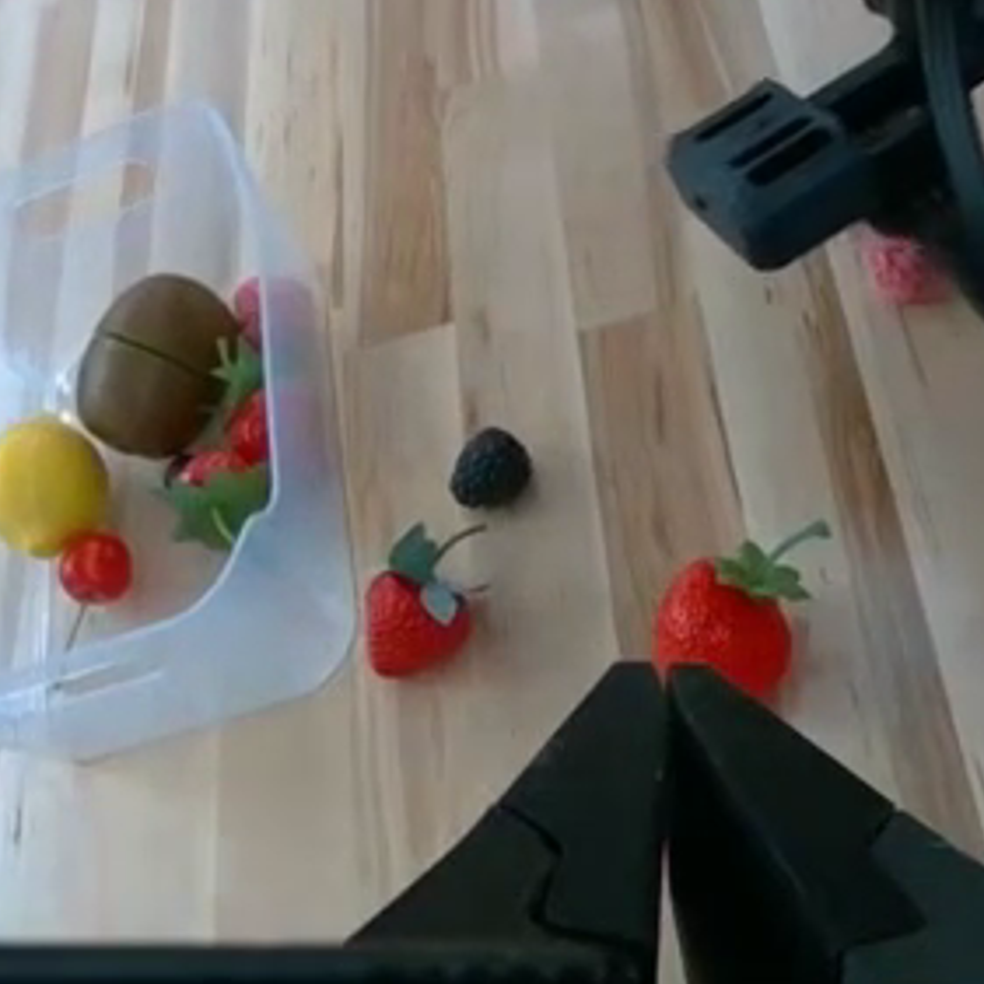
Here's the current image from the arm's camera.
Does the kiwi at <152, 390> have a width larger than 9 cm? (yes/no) No.
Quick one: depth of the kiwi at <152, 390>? I'd estimate 38.9 cm.
